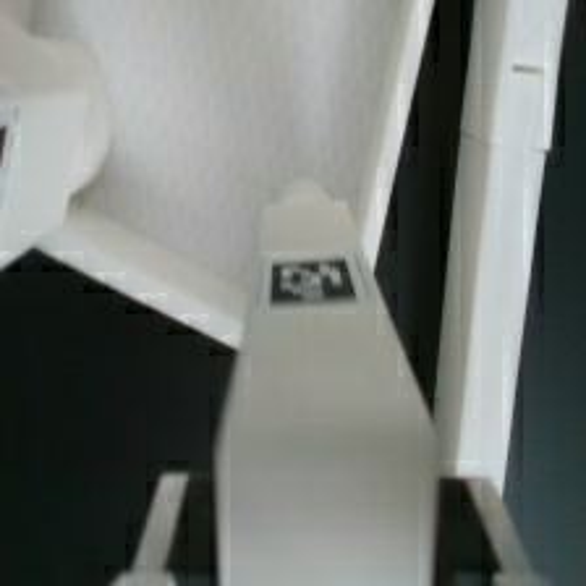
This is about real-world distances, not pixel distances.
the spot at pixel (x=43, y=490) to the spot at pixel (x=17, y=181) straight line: 11 cm.
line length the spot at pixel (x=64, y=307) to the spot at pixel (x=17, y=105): 8 cm.
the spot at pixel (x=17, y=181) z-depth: 13 cm.
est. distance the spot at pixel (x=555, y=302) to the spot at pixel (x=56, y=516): 25 cm.
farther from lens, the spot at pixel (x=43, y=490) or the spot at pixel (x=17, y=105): The spot at pixel (x=43, y=490).
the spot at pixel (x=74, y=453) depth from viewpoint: 20 cm.
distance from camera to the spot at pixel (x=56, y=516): 21 cm.
